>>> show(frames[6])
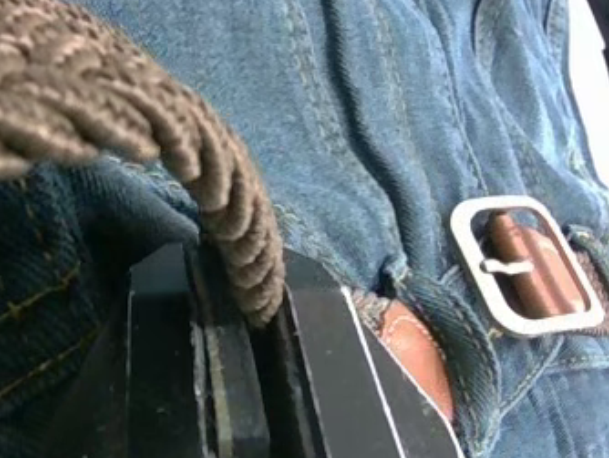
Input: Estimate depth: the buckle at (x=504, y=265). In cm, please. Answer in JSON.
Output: {"result_cm": 19.1}
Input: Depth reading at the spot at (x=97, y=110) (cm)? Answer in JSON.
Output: {"result_cm": 5.7}
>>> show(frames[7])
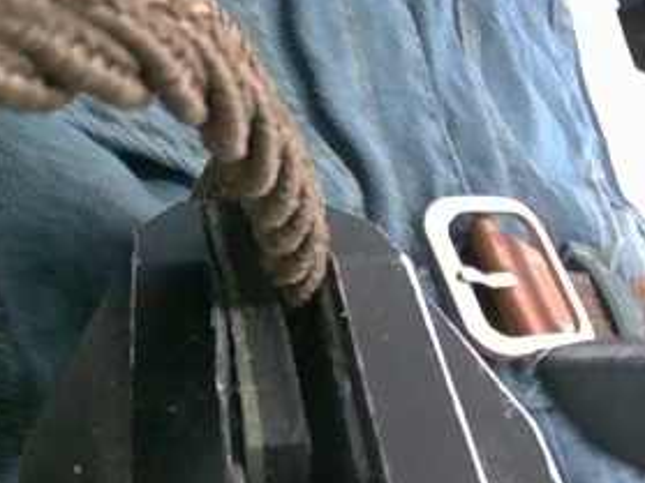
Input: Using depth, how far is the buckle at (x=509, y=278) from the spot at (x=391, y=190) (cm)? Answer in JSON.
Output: {"result_cm": 3.9}
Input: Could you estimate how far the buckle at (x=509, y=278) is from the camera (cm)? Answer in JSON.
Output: {"result_cm": 22.7}
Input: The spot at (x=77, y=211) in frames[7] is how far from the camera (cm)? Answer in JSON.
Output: {"result_cm": 10.6}
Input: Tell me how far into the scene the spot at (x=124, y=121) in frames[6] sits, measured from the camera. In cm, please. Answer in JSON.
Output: {"result_cm": 5.9}
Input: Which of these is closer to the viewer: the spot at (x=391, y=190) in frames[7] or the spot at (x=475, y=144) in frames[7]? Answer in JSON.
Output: {"result": "spot at (x=391, y=190) in frames[7]"}
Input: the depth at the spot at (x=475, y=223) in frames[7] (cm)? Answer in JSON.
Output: {"result_cm": 23.1}
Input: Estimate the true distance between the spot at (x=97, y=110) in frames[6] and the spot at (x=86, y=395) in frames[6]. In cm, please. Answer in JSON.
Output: {"result_cm": 2.5}
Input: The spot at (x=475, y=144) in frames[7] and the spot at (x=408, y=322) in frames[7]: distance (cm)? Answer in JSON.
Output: {"result_cm": 19.4}
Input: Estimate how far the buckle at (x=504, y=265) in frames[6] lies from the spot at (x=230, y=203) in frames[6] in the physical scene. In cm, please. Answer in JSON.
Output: {"result_cm": 13.9}
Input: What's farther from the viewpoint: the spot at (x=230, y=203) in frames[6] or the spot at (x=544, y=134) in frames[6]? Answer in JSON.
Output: {"result": "spot at (x=544, y=134) in frames[6]"}
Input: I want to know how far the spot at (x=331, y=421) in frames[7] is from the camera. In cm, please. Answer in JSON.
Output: {"result_cm": 6.5}
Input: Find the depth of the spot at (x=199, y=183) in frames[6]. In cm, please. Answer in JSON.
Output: {"result_cm": 6.3}
